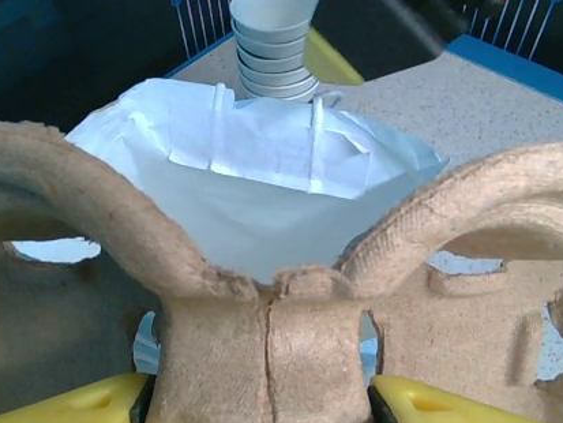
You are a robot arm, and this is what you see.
Measured from the camera, the spot at (417, 36) is 22 centimeters away.
Measured from the camera, the spot at (336, 10) is 22 centimeters away.
Measured from the camera, the spot at (128, 111) is 33 centimeters away.
Measured from the camera, the spot at (262, 64) is 51 centimeters away.
Measured from the camera, the spot at (322, 8) is 22 centimeters away.
Measured from the camera, the spot at (36, 355) is 10 centimeters away.
From the viewpoint of this photo, the spot at (552, 415) is 12 centimeters away.
The segment joining the spot at (336, 10) and the spot at (128, 111) has a length of 16 centimeters.
